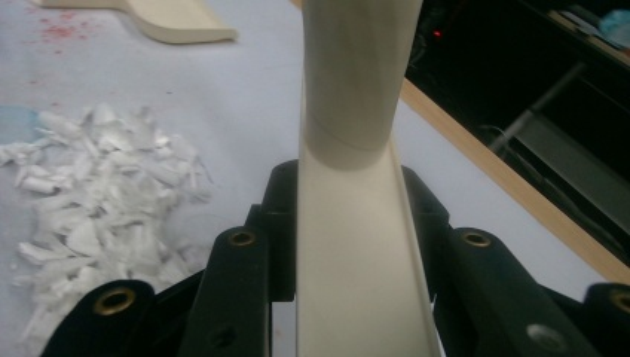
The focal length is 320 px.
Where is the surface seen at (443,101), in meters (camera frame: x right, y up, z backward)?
(0.721, 0.426, -1.799)

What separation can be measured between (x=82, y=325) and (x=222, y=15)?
0.437 metres

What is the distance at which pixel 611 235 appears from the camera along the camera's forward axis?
4.647 ft

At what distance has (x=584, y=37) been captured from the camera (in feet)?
2.839

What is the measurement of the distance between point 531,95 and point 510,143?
22.4 cm

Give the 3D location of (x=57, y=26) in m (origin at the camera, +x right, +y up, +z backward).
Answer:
(-0.239, 0.141, -0.298)

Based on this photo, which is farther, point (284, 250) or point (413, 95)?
point (413, 95)

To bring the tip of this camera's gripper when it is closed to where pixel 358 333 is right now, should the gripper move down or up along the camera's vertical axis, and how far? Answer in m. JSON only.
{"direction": "down", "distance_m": 0.024}

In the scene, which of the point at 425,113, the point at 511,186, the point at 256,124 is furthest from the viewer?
the point at 425,113

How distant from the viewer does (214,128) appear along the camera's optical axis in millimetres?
282

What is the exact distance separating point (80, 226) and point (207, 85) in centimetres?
17.7

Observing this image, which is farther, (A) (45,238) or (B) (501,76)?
(B) (501,76)

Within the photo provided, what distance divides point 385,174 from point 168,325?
0.209ft

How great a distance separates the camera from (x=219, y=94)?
31.4 centimetres

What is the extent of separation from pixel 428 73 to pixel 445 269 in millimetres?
1999

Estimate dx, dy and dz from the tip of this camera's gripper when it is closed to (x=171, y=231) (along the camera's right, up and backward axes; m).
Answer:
(-0.102, -0.028, -0.098)

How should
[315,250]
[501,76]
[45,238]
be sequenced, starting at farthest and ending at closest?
1. [501,76]
2. [45,238]
3. [315,250]

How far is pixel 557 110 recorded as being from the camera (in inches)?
52.37

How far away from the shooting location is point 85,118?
0.242 meters

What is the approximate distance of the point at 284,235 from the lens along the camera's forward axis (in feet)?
0.264

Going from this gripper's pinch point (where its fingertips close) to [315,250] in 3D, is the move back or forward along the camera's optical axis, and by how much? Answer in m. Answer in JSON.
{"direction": "back", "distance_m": 0.037}

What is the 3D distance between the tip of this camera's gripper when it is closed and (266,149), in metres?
0.185

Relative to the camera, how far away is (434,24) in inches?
69.15

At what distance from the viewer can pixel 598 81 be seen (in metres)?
1.196

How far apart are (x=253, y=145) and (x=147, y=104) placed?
9.5 cm

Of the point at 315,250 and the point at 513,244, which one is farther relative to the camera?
the point at 513,244

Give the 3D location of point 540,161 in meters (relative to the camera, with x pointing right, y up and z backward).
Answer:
(1.025, 0.076, -1.456)
